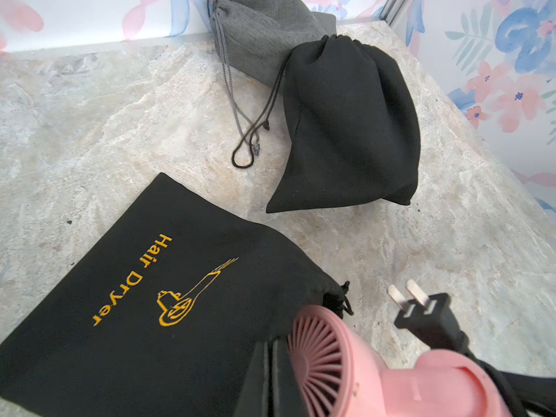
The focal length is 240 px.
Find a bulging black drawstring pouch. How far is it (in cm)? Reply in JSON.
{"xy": [349, 105], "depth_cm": 24.5}
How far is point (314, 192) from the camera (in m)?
0.261
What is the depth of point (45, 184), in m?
0.251
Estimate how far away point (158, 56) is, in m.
0.354
